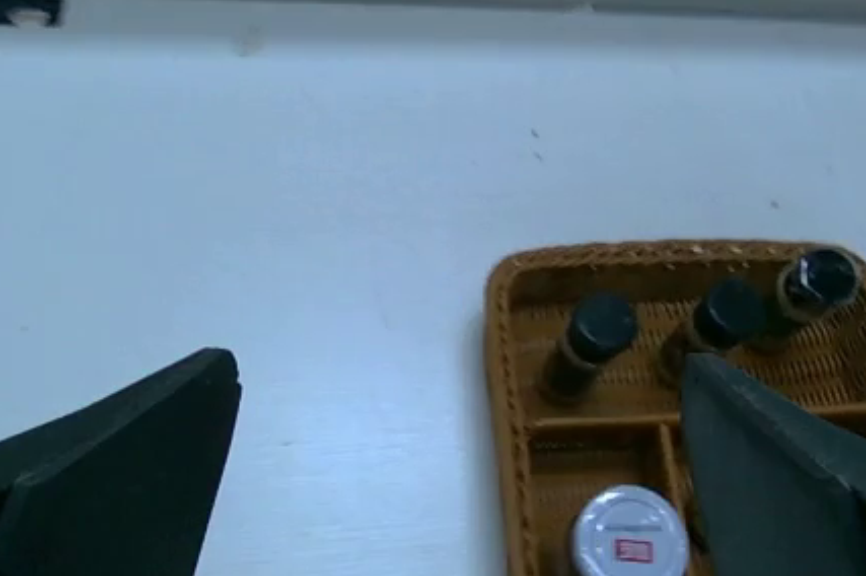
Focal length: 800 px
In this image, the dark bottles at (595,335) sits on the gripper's right.
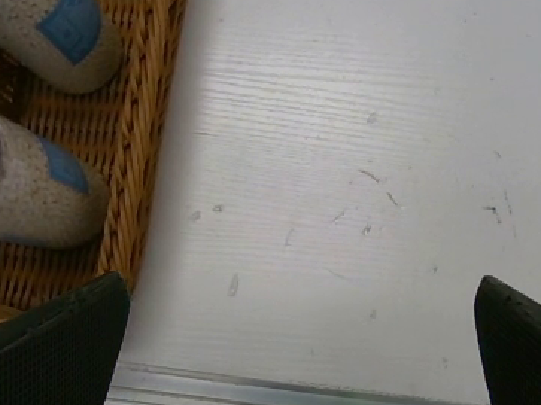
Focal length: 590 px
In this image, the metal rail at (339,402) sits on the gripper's right.
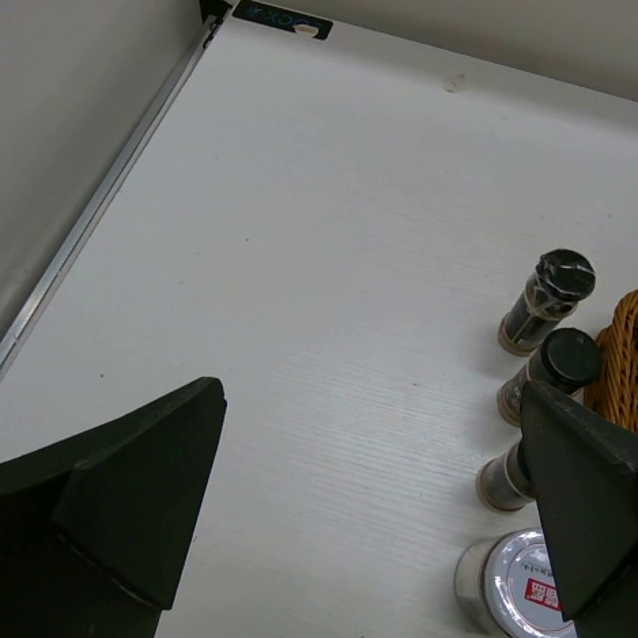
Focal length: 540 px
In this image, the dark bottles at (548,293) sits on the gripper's right.
